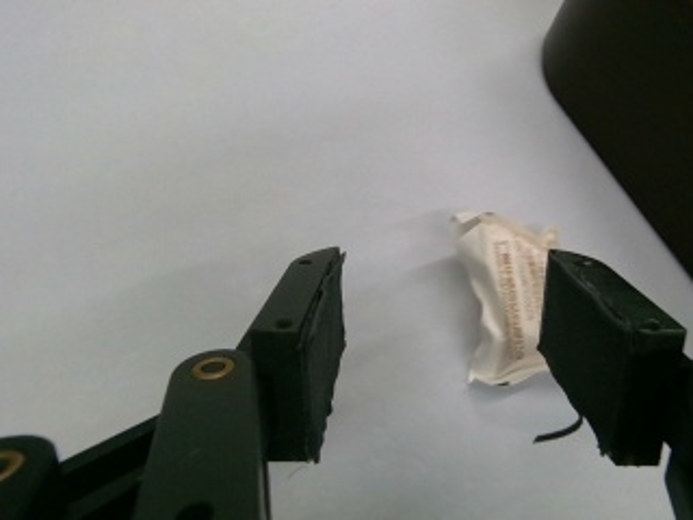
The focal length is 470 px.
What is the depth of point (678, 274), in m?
0.167
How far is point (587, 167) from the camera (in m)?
0.181
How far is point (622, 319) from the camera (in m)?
0.071
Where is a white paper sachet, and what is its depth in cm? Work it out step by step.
Position in the image: (503, 250)
Opposite edges: (504, 217), (504, 382)
Size in pixels = 382 - 217 = 165 px
Real size ~ 4.9 cm
Depth = focal length * real size / size in pixels = 470 * 4.9 / 165 = 14.0 cm
